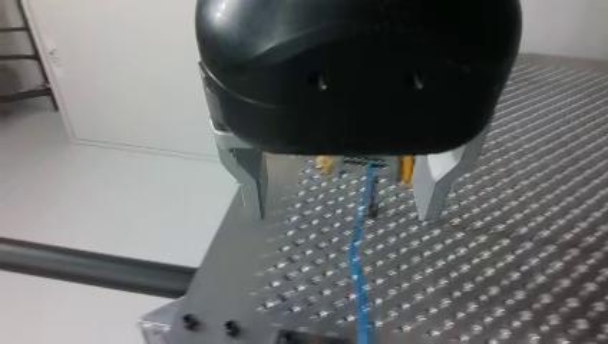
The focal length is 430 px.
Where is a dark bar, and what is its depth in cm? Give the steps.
Pixel: (161, 280)
Opposite edges: (93, 284), (98, 255)
Span in pixels = sqrt((98 - 93)**2 + (284 - 255)**2) = 29 px
Physical span ~ 2.6 cm
Distance from the camera = focal length * physical span / span in pixels = 430 * 2.6 / 29 = 38.6 cm
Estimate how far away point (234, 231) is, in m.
0.391
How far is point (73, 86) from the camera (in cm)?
157.5
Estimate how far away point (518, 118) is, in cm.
59.4
